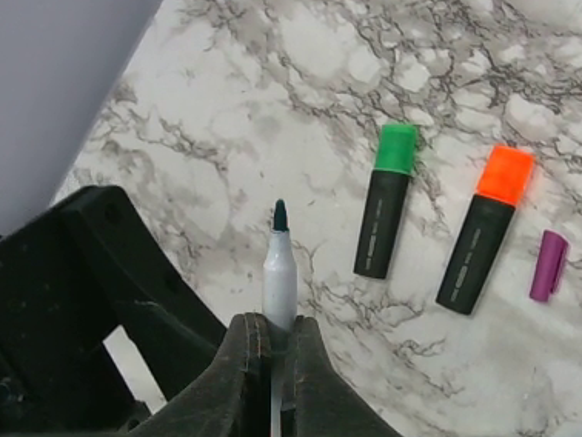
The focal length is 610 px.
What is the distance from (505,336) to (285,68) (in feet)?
0.906

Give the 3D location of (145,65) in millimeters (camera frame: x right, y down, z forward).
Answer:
(-141, -148, 599)

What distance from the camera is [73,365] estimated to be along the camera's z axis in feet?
0.666

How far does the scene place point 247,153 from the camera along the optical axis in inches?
19.86

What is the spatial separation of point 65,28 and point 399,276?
0.419 m

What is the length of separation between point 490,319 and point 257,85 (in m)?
0.273

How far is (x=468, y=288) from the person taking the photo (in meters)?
0.369

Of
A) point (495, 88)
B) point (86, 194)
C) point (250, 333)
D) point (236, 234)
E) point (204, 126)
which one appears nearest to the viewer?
point (250, 333)

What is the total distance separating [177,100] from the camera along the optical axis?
0.563 m

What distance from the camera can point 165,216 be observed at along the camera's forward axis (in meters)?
0.539

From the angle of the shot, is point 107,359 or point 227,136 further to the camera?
point 227,136

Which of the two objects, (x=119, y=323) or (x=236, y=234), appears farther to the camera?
(x=236, y=234)

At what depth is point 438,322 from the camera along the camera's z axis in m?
0.387

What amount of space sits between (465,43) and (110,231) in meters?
0.310

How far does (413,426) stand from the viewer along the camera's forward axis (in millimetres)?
379

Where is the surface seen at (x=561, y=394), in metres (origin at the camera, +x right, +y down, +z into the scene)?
(0.156, 0.102, 0.338)

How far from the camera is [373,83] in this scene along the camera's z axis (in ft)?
1.490

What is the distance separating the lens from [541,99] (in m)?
0.385

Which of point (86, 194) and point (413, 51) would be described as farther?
point (413, 51)

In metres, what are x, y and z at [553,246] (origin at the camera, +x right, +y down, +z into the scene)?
(0.154, 0.017, 0.350)

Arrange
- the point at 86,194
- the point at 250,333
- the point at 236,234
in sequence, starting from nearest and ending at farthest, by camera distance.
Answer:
the point at 250,333, the point at 86,194, the point at 236,234

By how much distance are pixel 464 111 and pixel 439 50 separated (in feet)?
0.172

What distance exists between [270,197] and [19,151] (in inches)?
12.09
